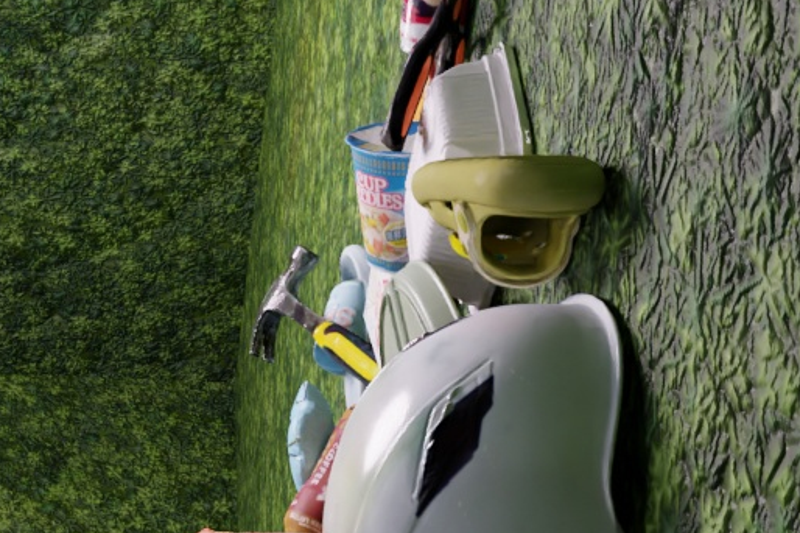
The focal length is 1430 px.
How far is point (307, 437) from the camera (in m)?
1.435
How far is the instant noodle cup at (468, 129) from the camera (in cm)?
104.6
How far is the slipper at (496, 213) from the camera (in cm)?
85.7
